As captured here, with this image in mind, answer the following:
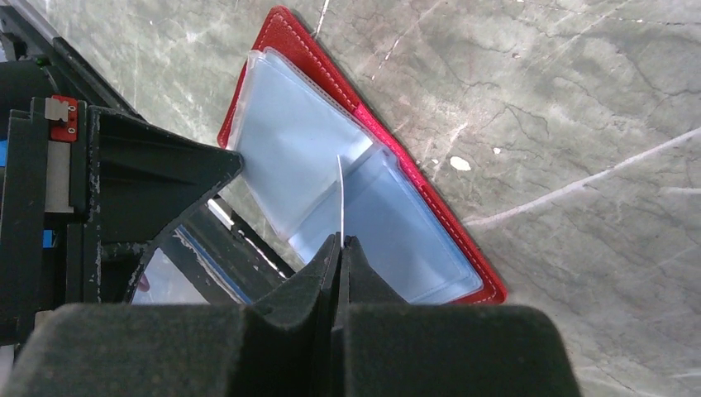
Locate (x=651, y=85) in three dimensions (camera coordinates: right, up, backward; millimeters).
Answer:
(83, 31, -100)

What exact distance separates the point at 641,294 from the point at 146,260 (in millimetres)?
190

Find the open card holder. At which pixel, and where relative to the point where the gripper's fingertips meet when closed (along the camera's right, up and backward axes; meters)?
[413, 227], offset (0.031, 0.005, -0.014)

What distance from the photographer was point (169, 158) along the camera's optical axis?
0.596 ft

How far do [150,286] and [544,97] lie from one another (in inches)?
17.66

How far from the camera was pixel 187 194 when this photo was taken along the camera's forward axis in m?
0.182

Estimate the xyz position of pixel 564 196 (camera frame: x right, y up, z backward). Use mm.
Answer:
(72, 0, -124)

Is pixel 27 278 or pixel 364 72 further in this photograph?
pixel 364 72

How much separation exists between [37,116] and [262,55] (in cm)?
9.4

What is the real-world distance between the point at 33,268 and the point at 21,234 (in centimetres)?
1.2

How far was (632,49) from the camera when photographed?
10.0cm

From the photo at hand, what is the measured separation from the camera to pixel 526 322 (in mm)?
32

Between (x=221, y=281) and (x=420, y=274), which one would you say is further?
(x=221, y=281)

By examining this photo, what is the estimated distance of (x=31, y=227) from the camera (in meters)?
0.116

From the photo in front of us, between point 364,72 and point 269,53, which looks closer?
point 364,72

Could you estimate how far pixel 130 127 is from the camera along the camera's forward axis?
0.166 metres

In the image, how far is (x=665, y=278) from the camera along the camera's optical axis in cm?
11.6

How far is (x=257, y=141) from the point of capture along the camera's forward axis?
0.201 metres
